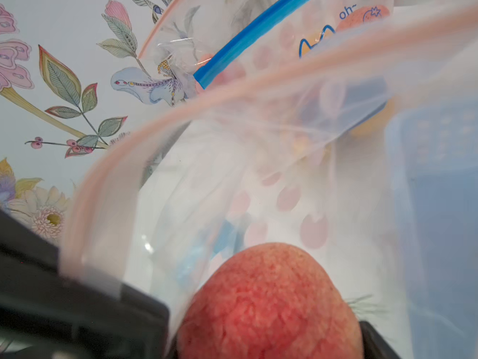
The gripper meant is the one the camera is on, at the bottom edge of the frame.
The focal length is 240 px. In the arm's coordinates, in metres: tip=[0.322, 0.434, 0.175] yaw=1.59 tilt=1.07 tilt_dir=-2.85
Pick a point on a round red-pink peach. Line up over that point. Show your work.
Round red-pink peach: pixel (271, 329)
Going straight down, the gripper lands at: (273, 337)
Error right in the image ≈ 0.012 m
Error up in the image ≈ 0.000 m
Image right, in the arm's axes = (cos(yaw), sin(yaw)) = (cos(1.59), sin(1.59)) = (-0.019, 1.000)
Image up, in the arm's axes = (-sin(yaw), cos(yaw)) = (-1.000, -0.019)
Move = error right × image right + error up × image up = 0.012 × (-0.019, 1.000) + 0.000 × (-1.000, -0.019) = (0.000, 0.012) m
Target = tip + move = (0.322, 0.434) + (0.000, 0.012) = (0.322, 0.446) m
Distance to move = √(0.000² + 0.012²) = 0.012 m
Lined up before moving (within 0.02 m)? 0.012 < 0.02, so yes
